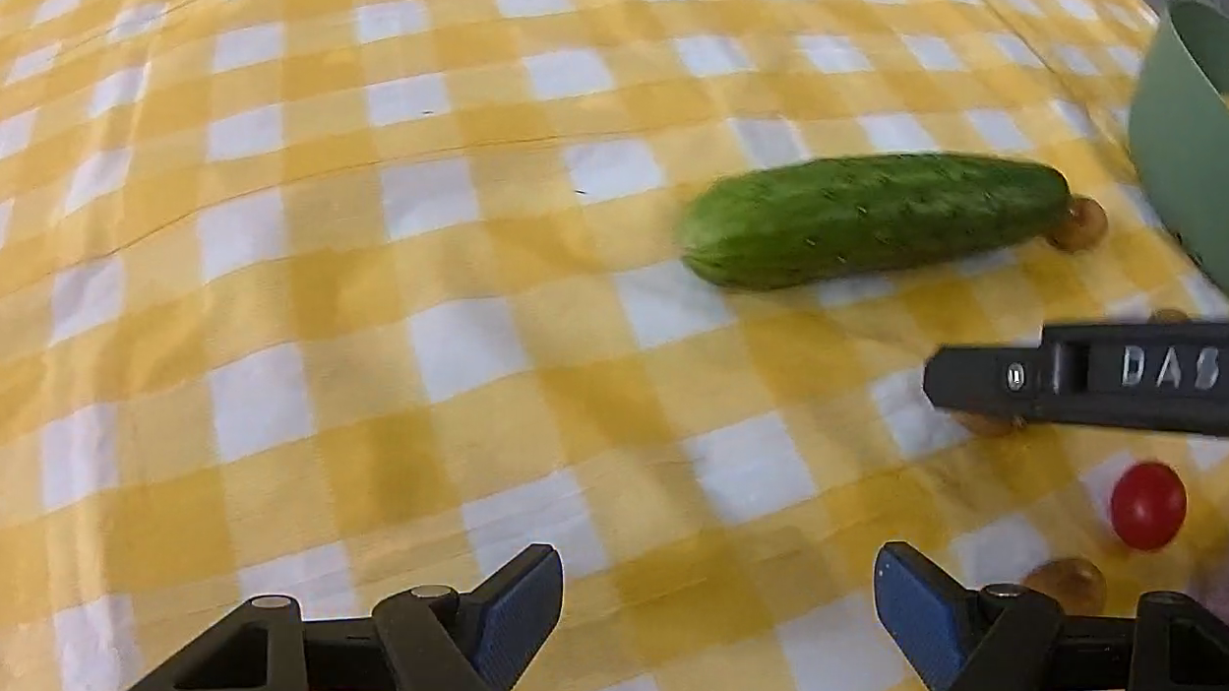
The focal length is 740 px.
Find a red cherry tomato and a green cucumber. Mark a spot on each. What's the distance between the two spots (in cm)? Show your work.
Red cherry tomato: at (1148, 506), depth: about 20.5 cm
Green cucumber: at (873, 220), depth: about 21.2 cm
Difference in the image plane: about 12.7 cm
Depth difference = 21.2 - 20.5 = 0.7 cm
Straight-line distance = sqrt(difference in the image plane^2 + depth difference^2) = sqrt(12.7^2 + 0.7^2) = 12.7 cm
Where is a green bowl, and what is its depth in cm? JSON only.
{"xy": [1217, 159], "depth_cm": 25.3}
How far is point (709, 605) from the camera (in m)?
0.18
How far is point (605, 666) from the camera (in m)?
0.16
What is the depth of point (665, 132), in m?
0.25
